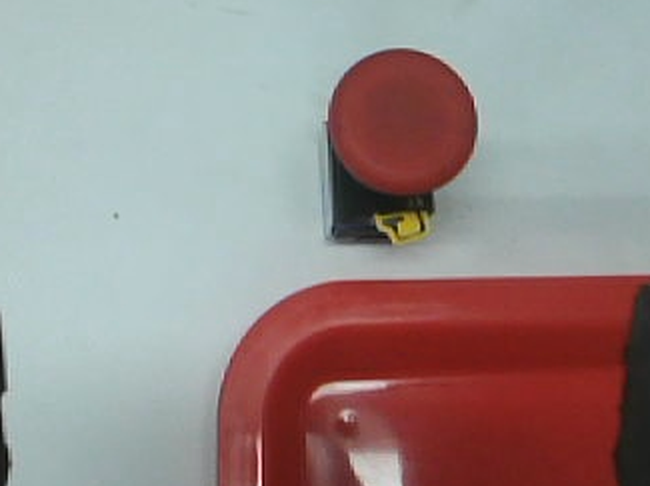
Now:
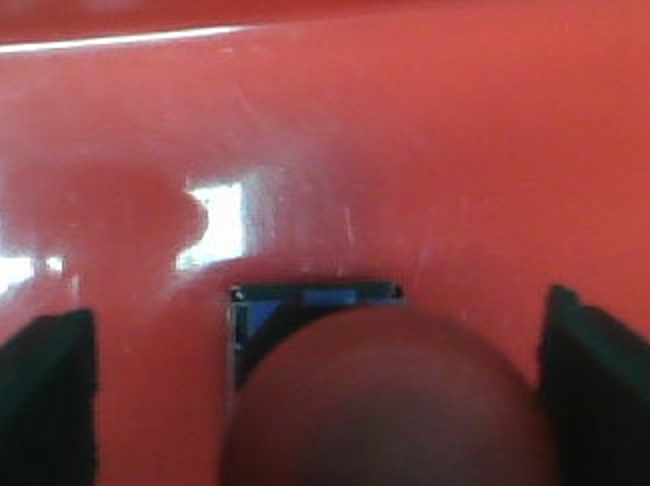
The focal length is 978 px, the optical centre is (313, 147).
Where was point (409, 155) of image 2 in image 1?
out of view
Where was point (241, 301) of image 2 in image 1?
out of view
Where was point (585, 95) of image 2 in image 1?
out of view
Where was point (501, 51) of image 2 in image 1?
out of view
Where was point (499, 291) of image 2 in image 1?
out of view
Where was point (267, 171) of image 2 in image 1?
hidden
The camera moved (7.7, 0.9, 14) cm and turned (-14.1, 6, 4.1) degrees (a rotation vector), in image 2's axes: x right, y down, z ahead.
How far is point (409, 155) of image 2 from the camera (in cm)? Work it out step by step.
In image 1: out of view, so can't triangulate
Depth by eye: about 19.4 cm
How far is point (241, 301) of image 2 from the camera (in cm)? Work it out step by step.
In image 1: out of view, so can't triangulate
Depth by eye: about 17.4 cm
